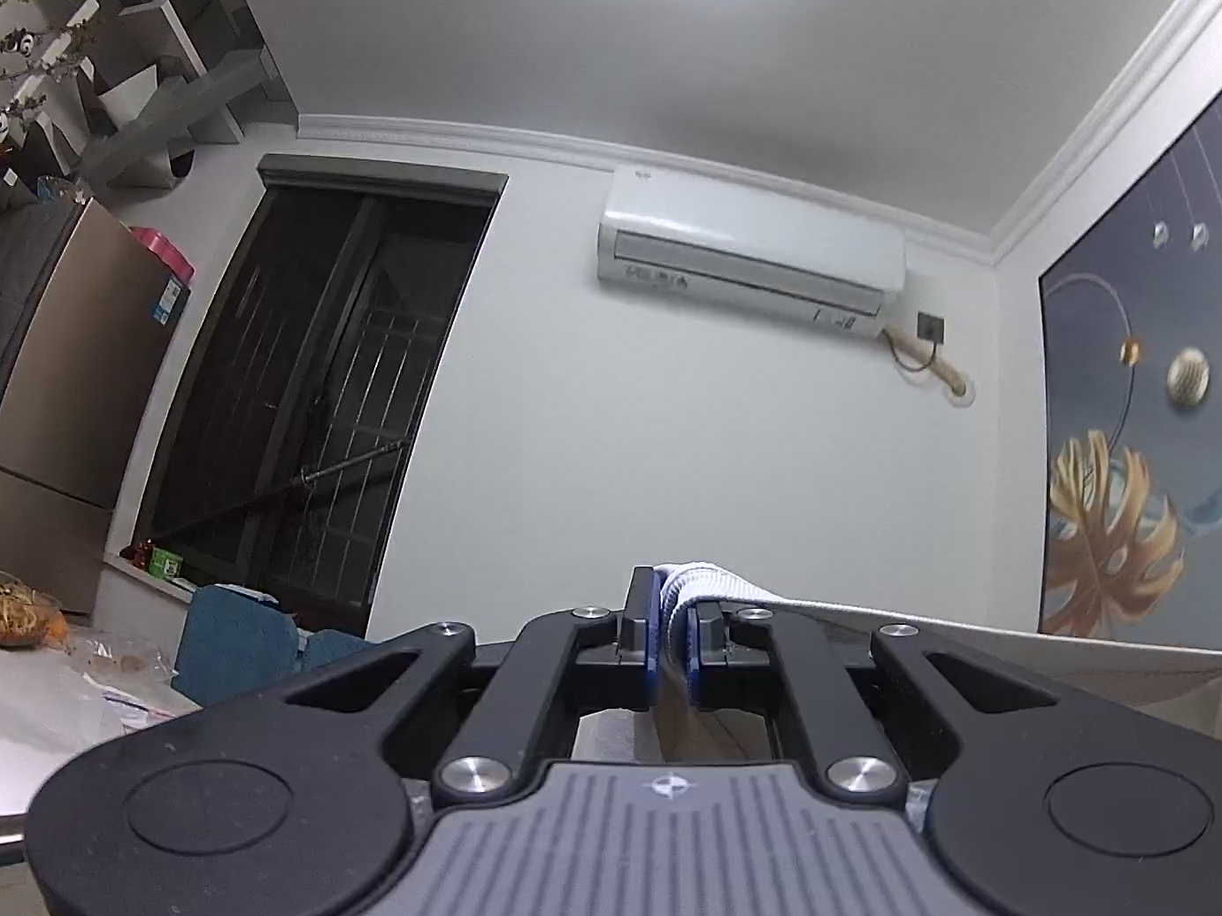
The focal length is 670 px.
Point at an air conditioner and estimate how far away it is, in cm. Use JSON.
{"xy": [696, 237], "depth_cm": 165.0}
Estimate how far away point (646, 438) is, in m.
1.686
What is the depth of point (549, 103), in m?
1.773
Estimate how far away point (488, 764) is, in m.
0.062
